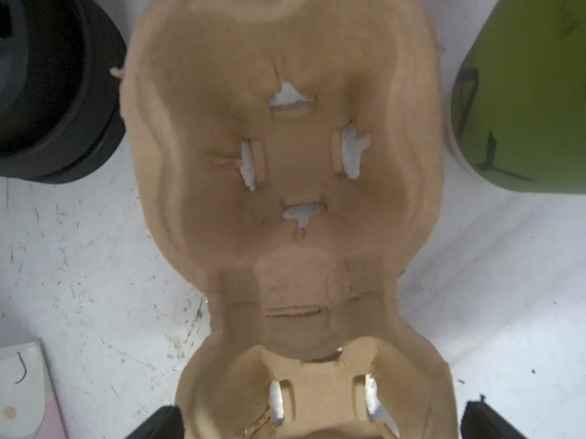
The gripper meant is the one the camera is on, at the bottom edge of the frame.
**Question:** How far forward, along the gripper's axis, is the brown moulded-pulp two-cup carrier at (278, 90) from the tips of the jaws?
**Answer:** 7.4 centimeters

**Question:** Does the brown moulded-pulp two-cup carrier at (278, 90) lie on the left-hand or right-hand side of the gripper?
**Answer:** Left

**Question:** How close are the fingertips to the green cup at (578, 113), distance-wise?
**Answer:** 9.7 centimeters

